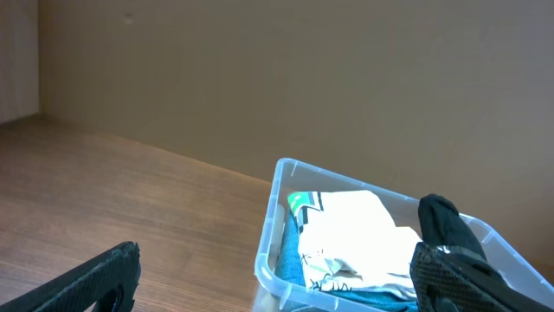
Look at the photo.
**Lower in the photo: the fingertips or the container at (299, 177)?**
the fingertips

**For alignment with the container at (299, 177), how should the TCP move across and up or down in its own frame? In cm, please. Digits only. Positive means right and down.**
[3.6, 17.3]

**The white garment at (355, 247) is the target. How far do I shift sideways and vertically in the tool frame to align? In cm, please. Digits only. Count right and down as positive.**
[8.2, 14.2]

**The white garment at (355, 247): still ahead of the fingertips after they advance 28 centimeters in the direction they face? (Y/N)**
N

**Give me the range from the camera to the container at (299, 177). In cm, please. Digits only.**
48.5

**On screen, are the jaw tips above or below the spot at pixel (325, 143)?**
below

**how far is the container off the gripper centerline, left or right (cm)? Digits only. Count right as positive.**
3.6

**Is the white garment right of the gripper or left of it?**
right

